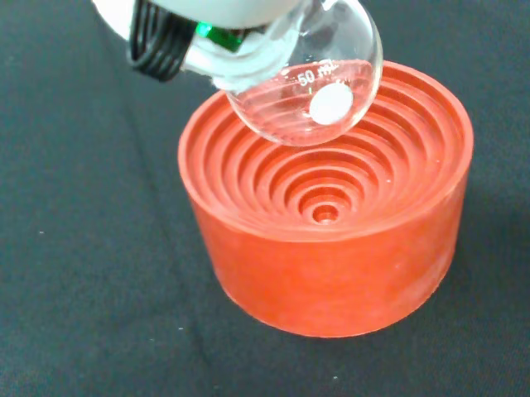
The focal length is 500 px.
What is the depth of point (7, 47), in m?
0.340
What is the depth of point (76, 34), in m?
0.341
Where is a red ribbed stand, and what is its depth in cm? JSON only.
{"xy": [330, 237], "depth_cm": 13.4}
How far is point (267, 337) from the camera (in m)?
0.173
